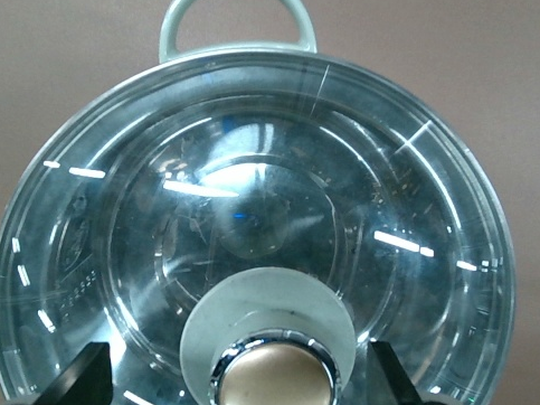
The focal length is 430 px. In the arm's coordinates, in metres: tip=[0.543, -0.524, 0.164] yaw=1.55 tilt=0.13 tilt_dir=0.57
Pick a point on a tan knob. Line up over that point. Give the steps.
Tan knob: at (275, 389)
Spot straight below the gripper: (240, 351)
Error right in the image: about 0.011 m
Error up in the image: about 0.003 m
Image right, in the arm's axes = (cos(yaw), sin(yaw)) = (cos(1.55), sin(1.55)) = (0.021, 1.000)
Image up, in the arm's axes = (-sin(yaw), cos(yaw)) = (-1.000, 0.021)
Move = error right * image right + error up * image up = 0.011 * (0.021, 1.000) + 0.003 * (-1.000, 0.021) = (-0.003, 0.011) m
Target = tip + move = (0.543, -0.524) + (-0.003, 0.011) = (0.540, -0.513) m
Length of the move = sqrt((-0.003)^2 + 0.011^2) = 0.011 m
Lined up already (within 0.02 m)? 0.011 < 0.02, so yes
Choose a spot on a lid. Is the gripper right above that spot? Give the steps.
Lid: at (406, 232)
Spot straight below the gripper: (240, 351)
Error right in the image: about 0.081 m
Error up in the image: about 0.030 m
Image right, in the arm's axes = (cos(yaw), sin(yaw)) = (cos(1.55), sin(1.55)) = (0.021, 1.000)
Image up, in the arm's axes = (-sin(yaw), cos(yaw)) = (-1.000, 0.021)
Move = error right * image right + error up * image up = 0.081 * (0.021, 1.000) + 0.030 * (-1.000, 0.021) = (-0.028, 0.082) m
Target = tip + move = (0.543, -0.524) + (-0.028, 0.082) = (0.515, -0.442) m
Length of the move = sqrt((-0.028)^2 + 0.082^2) = 0.087 m
Lined up (within 0.02 m)? 0.087 >= 0.02, so no
